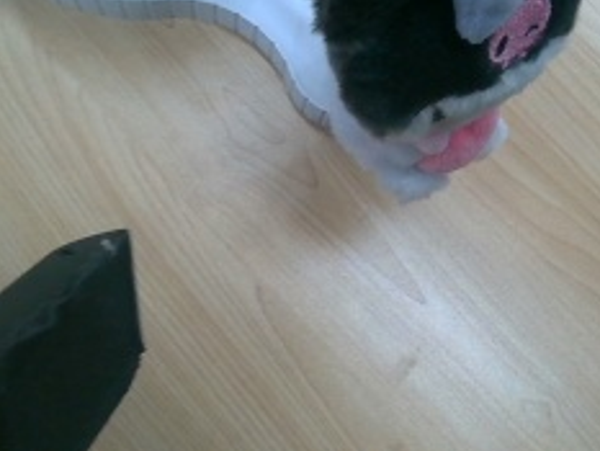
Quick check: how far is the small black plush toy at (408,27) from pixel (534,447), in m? 0.209 meters
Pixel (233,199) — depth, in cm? 25.1 centimeters
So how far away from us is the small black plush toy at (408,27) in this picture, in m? 0.120 meters
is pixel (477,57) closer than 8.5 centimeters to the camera No
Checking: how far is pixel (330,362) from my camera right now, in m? 0.244 meters
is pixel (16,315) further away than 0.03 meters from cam Yes
